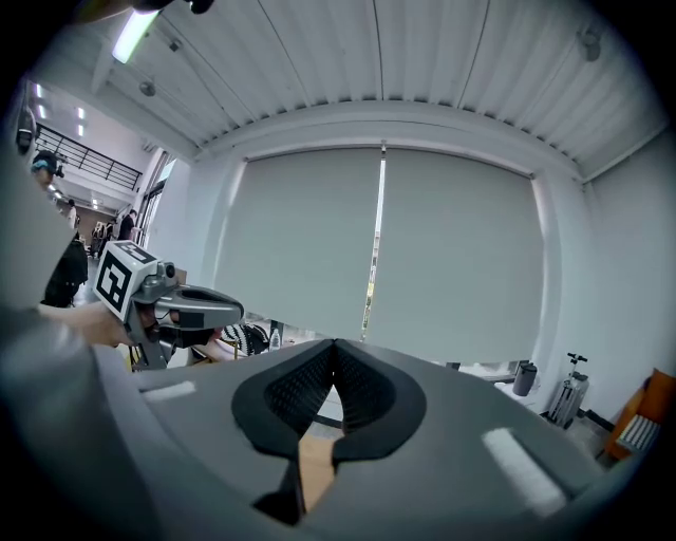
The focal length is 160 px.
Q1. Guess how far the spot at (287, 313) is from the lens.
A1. 136.7 centimetres

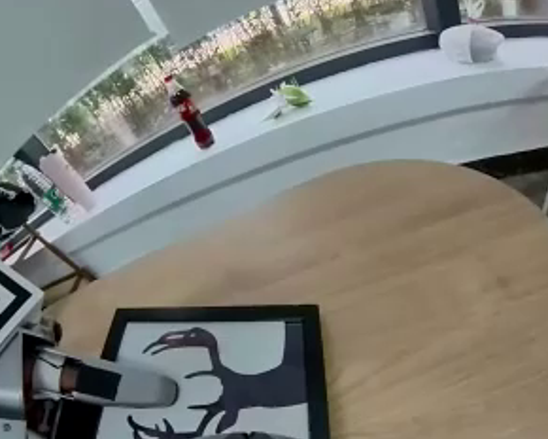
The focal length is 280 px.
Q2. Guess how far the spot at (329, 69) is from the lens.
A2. 98.4 centimetres

